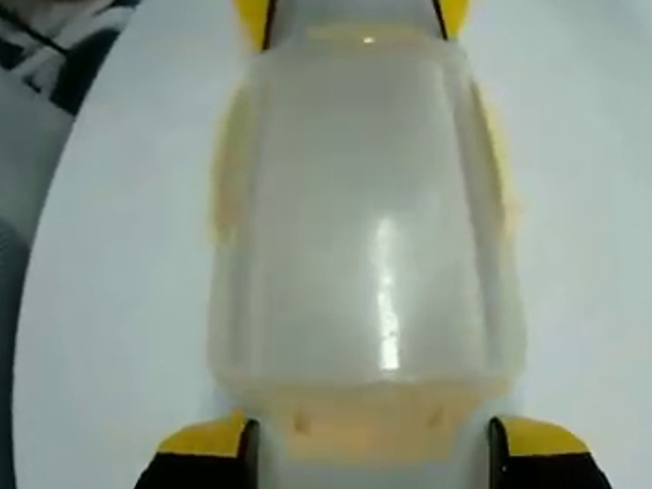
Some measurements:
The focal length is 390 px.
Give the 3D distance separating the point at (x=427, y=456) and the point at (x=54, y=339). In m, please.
The point at (x=427, y=456) and the point at (x=54, y=339) are 0.169 m apart.
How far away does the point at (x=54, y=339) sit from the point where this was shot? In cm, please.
The depth of the point at (x=54, y=339) is 14.9 cm.
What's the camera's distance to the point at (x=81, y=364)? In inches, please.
The range from the camera to the point at (x=81, y=364) is 5.6 in.
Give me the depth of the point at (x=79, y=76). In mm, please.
In camera coordinates, the point at (x=79, y=76) has a depth of 375 mm.
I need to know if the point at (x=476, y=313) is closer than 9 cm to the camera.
No
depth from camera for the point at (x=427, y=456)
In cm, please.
The distance between the lens and the point at (x=427, y=456) is 11.7 cm.
